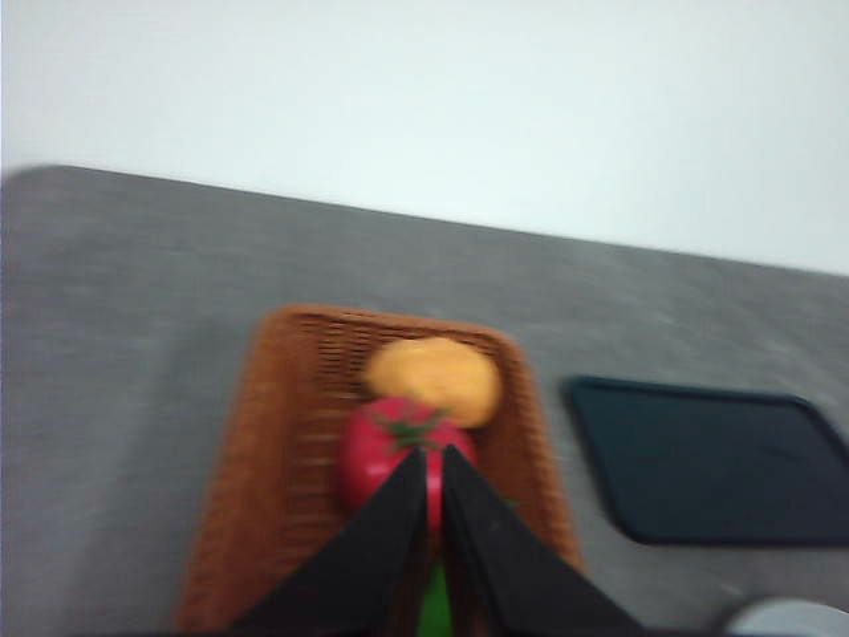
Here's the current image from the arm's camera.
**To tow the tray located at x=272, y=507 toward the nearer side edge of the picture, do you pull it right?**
No

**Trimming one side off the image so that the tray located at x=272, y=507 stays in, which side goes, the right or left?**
Right

